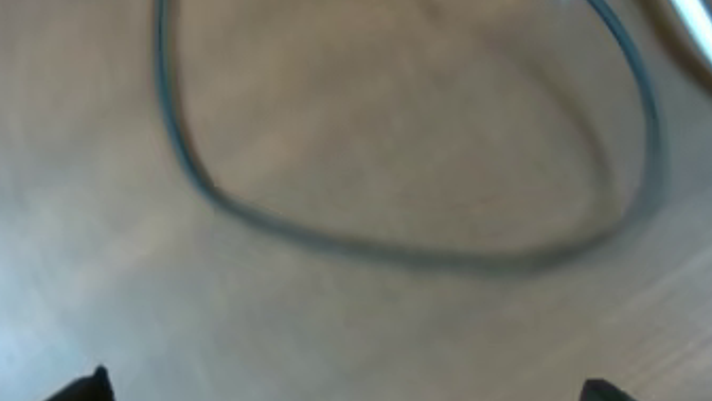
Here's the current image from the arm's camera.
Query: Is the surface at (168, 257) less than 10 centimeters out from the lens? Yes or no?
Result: No
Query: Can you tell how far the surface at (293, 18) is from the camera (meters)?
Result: Approximately 0.255 meters
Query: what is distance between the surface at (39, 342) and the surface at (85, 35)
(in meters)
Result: Approximately 0.120 meters
